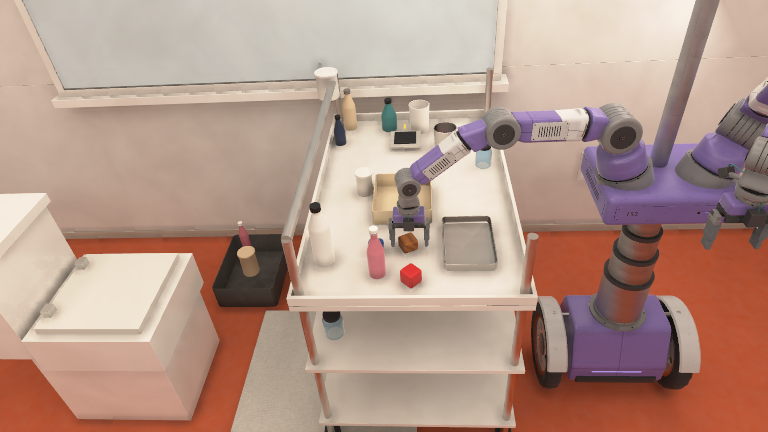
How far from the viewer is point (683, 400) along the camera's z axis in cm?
207.3

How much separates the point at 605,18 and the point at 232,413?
7.299ft

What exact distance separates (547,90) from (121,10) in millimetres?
1862

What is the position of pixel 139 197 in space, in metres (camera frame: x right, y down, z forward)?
(-1.340, -0.101, 2.908)

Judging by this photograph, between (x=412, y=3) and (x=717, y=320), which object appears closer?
(x=412, y=3)

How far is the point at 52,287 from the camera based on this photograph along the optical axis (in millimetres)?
2016

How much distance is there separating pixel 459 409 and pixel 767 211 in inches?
47.26

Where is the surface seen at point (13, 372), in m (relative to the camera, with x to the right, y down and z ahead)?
(-1.664, 0.703, 2.383)

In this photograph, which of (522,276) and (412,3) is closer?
(522,276)

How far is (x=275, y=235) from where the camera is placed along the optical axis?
9.273 ft

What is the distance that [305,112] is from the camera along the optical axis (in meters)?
2.531

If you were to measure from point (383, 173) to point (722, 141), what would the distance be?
3.585 ft

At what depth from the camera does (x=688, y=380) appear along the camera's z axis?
1.949 meters

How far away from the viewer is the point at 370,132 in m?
2.278

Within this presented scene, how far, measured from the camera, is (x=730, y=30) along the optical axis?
7.200 ft

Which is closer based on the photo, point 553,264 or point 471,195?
point 471,195

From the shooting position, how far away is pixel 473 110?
2.303 meters

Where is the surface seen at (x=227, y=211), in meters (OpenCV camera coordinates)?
(-0.867, -0.025, 2.939)

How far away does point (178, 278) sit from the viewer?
202.4cm

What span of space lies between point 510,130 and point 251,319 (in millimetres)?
1655

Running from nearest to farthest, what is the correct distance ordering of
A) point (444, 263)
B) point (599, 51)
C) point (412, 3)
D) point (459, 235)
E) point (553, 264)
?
point (444, 263), point (459, 235), point (412, 3), point (599, 51), point (553, 264)

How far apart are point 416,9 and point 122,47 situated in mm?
1281

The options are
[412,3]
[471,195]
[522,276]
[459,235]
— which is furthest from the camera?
[412,3]
